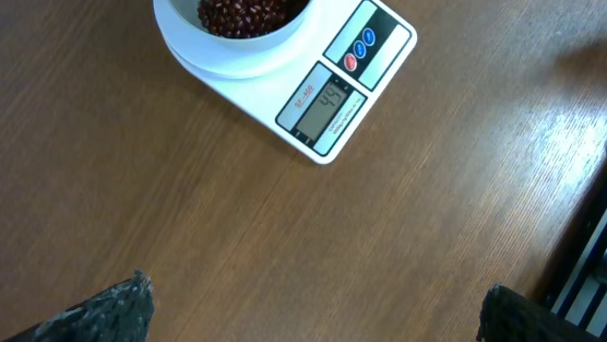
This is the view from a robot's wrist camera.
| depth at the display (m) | 0.316 |
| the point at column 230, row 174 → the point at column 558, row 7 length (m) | 0.357 |
